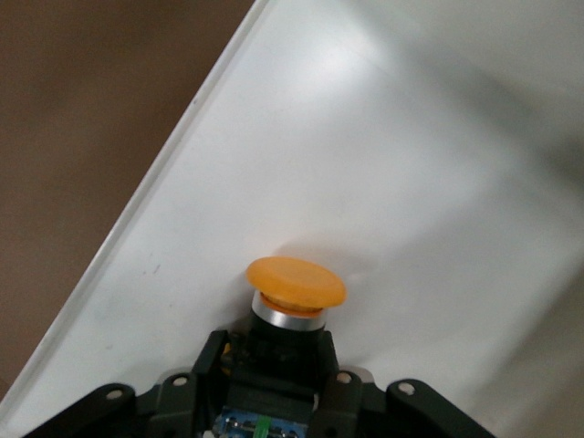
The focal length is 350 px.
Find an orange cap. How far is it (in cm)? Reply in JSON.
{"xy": [295, 283], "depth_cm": 13.1}
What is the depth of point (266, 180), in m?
0.147
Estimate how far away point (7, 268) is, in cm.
16.2
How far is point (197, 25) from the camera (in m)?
0.145
